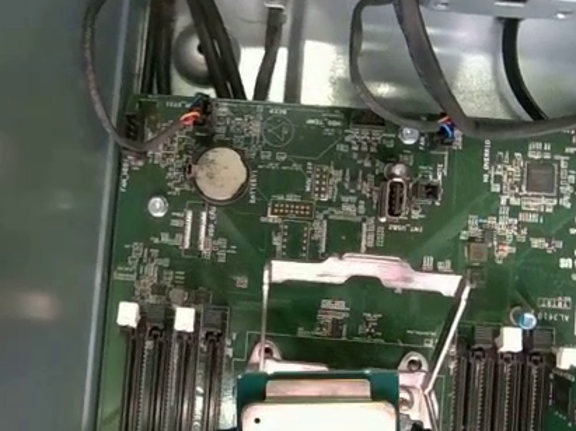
### Please report the distance between the lens and the point at [557, 260].
(1) 7.4 cm
(2) 36.0 cm
(3) 21.3 cm
(4) 12.6 cm
(3) 21.3 cm

### Range to the cpu cover at pixel [358, 274]?
(1) 21.0 cm
(2) 41.8 cm
(3) 83.5 cm
(4) 166.6 cm
(1) 21.0 cm

### Depth estimate for the point at [9, 231], please.
(1) 13.7 cm
(2) 6.5 cm
(1) 13.7 cm

